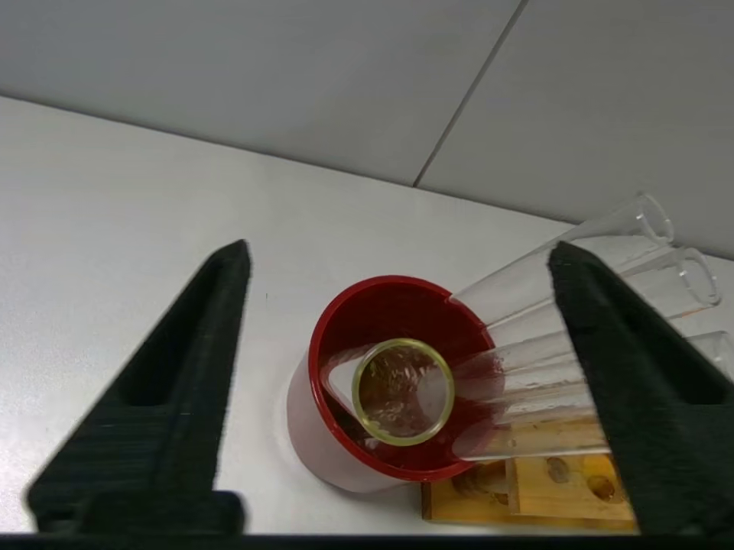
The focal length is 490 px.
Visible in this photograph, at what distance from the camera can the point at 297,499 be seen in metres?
0.246

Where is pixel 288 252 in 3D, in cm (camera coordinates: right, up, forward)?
(-5.0, 1.4, 31.1)

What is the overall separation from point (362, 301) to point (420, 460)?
0.069 m

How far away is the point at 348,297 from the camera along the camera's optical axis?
19.9 centimetres

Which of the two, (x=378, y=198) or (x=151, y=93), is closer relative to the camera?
(x=151, y=93)

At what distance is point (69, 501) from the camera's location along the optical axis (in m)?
0.062

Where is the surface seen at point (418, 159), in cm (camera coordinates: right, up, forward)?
(3.6, 8.1, 34.3)

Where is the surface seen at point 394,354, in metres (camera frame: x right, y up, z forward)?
(0.011, -0.034, 0.211)

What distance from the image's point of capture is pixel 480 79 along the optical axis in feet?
0.936

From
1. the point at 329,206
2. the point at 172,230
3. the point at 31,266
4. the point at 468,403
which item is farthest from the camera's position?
the point at 329,206

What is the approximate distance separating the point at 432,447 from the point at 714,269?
0.357 meters

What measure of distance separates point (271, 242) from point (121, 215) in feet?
0.296

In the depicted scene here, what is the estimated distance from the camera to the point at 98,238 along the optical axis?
281 mm

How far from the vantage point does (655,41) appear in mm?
261

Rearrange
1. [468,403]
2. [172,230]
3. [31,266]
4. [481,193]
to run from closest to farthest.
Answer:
[468,403] → [31,266] → [172,230] → [481,193]

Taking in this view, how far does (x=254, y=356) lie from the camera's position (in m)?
0.274

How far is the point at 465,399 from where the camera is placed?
0.620ft

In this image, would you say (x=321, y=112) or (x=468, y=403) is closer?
(x=468, y=403)

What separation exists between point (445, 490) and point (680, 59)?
10.44 inches

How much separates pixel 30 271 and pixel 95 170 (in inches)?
2.98

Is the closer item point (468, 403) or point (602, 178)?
point (468, 403)

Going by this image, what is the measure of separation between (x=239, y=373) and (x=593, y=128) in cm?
26.4

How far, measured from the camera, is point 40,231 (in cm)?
27.3
